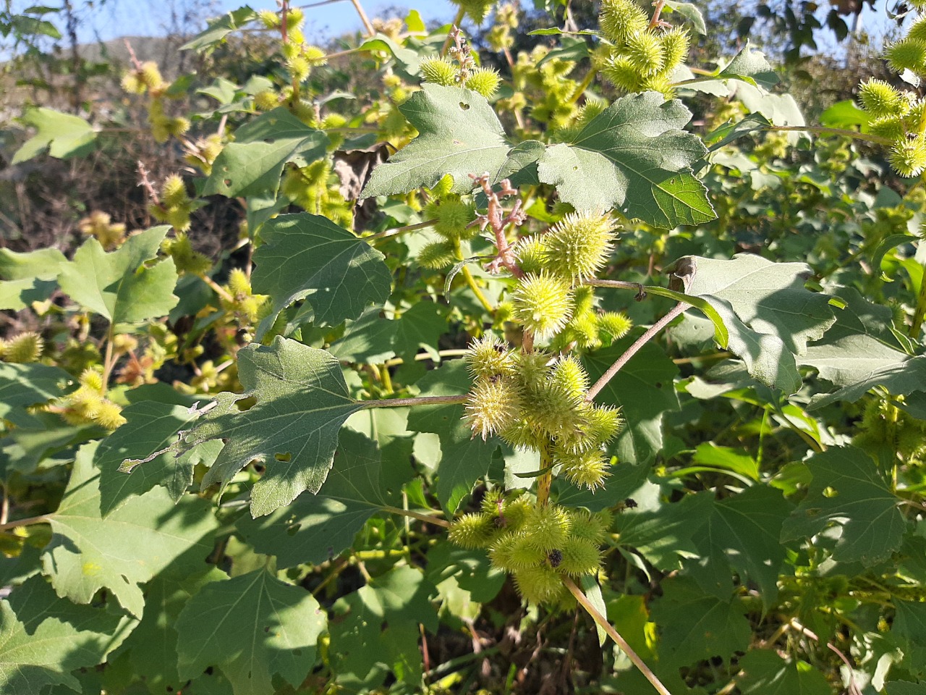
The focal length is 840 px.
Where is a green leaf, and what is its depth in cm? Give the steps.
Pixel: (278, 422)
Edges: (252, 515), (317, 350)
Size in the image = √((317 - 252)² + (515 - 350)²) = 177 px
Physical size ≈ 5.7 cm
Depth = focal length · physical size / size in the image = 840 · 5.7 / 177 = 27.1 cm
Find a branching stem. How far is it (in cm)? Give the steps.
Pixel: (634, 350)
Edges: (585, 397), (684, 302)
Size in the image = √((684 - 585)² + (397 - 302)²) = 137 px
Physical size ≈ 4.4 cm
Depth = focal length · physical size / size in the image = 840 · 4.4 / 137 = 27.0 cm
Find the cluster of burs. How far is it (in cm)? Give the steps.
Pixel: (548, 407)
Edges: (531, 599), (567, 216)
Size in the image = √((567 - 531)² + (599 - 216)²) = 385 px
Physical size ≈ 12.0 cm
Depth = focal length · physical size / size in the image = 840 · 12.0 / 385 = 26.2 cm
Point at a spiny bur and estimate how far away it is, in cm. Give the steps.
Pixel: (579, 245)
Edges: (548, 266), (613, 222)
Size in the image = √((613 - 548)² + (266 - 222)²) = 78 px
Physical size ≈ 2.4 cm
Depth = focal length · physical size / size in the image = 840 · 2.4 / 78 = 25.8 cm
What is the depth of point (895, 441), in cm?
33.3
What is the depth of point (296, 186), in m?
0.39
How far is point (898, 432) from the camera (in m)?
0.33
